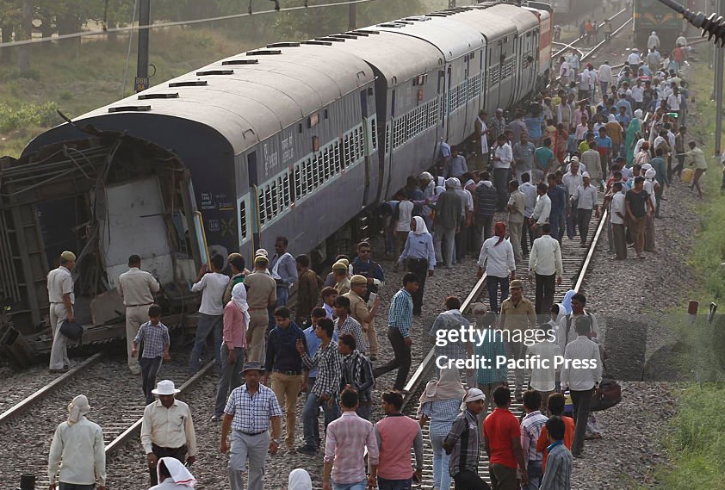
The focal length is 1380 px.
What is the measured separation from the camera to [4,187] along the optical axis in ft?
52.8

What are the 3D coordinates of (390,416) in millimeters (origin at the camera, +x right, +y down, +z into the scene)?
(215, 1318, 10588)

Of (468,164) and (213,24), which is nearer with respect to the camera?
(468,164)

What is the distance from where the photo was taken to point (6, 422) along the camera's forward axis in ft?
46.3

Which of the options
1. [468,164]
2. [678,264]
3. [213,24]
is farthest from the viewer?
[213,24]

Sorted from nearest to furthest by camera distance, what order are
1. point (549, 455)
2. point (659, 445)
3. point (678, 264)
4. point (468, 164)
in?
1. point (549, 455)
2. point (659, 445)
3. point (678, 264)
4. point (468, 164)

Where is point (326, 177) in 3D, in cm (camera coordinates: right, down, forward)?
(-52, -98, 2017)

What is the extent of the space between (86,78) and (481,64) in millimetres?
28980

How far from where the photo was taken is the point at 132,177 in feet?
54.2

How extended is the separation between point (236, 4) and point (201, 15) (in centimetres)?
289

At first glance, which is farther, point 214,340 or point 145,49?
point 145,49

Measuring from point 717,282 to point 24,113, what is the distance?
28.8m

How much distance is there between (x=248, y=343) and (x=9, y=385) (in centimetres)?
287

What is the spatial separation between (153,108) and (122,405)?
3909 millimetres

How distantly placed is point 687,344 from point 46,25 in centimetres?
4804

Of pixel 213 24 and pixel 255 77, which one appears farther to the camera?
pixel 213 24

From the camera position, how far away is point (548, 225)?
17.8m

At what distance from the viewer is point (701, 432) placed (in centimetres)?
1454

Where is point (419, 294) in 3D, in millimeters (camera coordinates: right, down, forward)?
(815, 711, 19611)

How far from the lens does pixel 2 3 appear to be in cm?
5427

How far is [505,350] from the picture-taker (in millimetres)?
13667

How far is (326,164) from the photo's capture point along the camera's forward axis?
20232 millimetres

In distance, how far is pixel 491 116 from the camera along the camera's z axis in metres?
34.4
